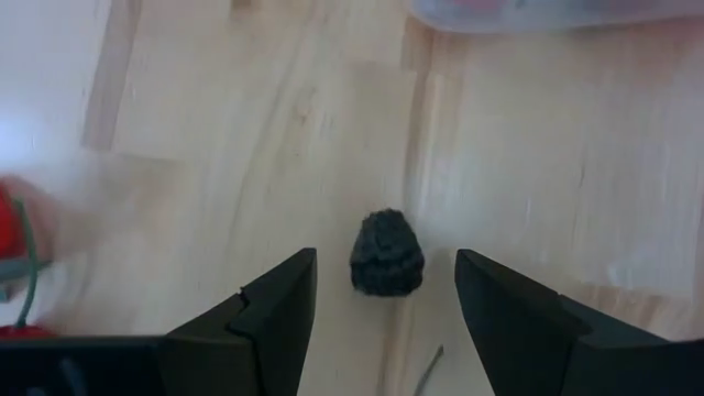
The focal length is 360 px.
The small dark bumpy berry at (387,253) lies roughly 0.004 m from the fingertips.
